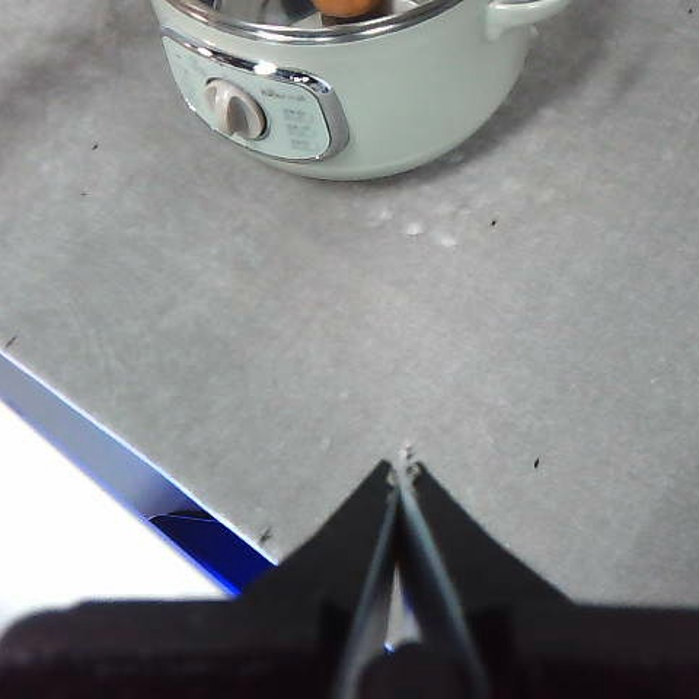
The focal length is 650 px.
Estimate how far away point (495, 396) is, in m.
0.40
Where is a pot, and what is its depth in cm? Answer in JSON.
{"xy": [354, 101], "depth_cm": 36.6}
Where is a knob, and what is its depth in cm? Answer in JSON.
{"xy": [238, 112], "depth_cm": 37.5}
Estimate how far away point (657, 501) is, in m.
0.37
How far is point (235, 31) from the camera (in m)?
0.34
